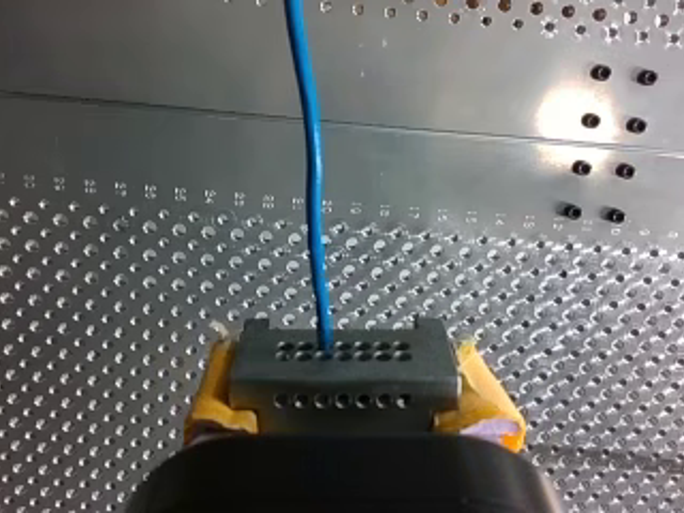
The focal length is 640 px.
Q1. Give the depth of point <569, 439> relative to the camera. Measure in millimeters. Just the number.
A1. 497

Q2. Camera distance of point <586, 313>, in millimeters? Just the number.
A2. 466

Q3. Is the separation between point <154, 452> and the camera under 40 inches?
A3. Yep

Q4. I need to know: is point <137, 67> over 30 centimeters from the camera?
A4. Yep

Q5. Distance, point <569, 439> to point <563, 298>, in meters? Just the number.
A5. 0.118

